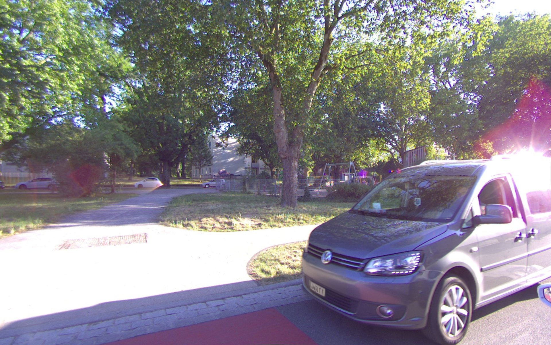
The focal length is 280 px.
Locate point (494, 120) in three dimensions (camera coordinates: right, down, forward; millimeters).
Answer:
(17227, -4156, 22440)

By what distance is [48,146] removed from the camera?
15270 millimetres

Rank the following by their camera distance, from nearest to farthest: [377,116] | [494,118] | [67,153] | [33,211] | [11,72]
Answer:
1. [11,72]
2. [33,211]
3. [67,153]
4. [494,118]
5. [377,116]

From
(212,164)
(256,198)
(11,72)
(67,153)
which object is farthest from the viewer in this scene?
(212,164)

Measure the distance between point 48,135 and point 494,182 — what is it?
22.0 m

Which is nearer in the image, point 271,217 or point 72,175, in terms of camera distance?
point 271,217

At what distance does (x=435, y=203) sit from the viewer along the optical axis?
13.3 ft

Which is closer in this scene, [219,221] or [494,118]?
[219,221]

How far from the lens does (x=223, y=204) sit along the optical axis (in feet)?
34.9

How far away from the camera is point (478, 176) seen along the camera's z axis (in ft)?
12.0

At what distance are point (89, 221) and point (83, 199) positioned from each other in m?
6.49

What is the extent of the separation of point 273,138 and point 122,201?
761 cm

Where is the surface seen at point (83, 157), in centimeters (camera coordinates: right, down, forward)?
(-1047, -87, 1524)

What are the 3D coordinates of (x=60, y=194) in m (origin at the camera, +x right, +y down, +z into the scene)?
(-12.56, 1.12, 16.37)

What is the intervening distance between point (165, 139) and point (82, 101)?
6996mm

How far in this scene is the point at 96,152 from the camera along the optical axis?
16.3 meters

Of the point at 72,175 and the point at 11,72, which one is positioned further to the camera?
the point at 72,175

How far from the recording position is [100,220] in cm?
803

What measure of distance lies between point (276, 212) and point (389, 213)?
19.1 feet

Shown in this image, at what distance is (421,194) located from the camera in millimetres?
4871

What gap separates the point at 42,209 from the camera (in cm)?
937

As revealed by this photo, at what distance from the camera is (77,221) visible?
7791 millimetres

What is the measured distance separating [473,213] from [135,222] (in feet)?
25.8
